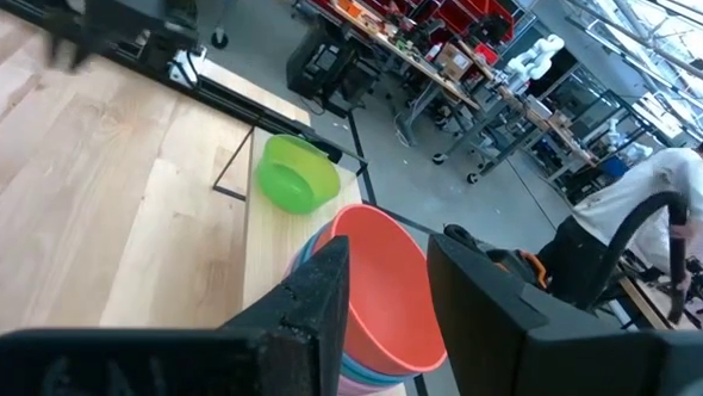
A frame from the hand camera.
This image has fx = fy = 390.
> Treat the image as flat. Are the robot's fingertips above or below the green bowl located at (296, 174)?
Below
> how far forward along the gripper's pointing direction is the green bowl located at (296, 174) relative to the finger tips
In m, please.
About 0.393 m
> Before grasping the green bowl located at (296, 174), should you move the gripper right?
No
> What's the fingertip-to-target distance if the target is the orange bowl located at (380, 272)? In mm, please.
About 264 mm
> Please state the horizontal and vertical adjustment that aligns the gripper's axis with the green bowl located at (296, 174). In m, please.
0.079 m left and 0.112 m down
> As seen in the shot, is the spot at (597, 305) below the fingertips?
Yes
